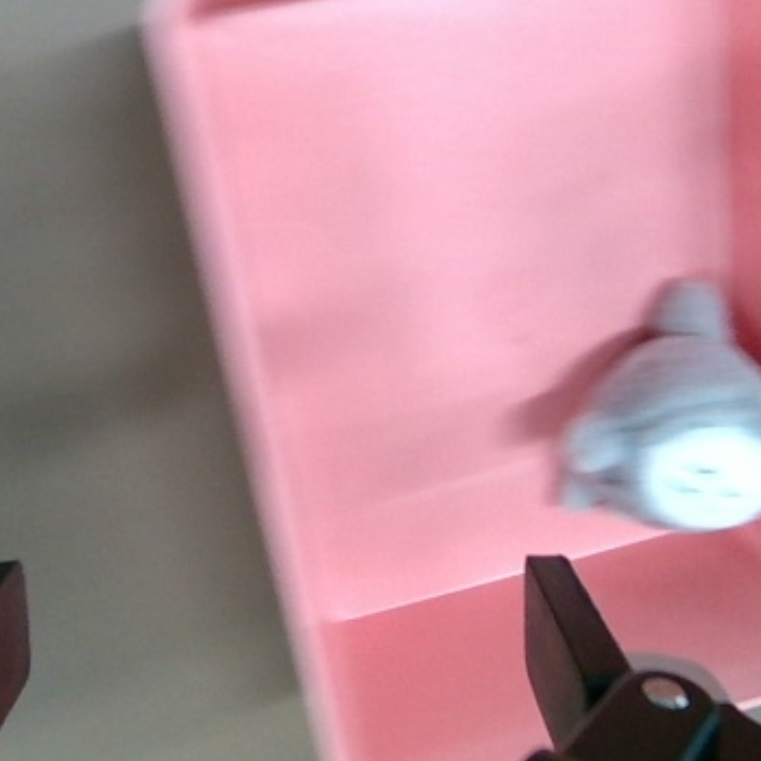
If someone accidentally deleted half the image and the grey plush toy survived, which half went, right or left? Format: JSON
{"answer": "left"}
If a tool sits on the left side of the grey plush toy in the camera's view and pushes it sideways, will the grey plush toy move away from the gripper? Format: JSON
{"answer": "yes"}
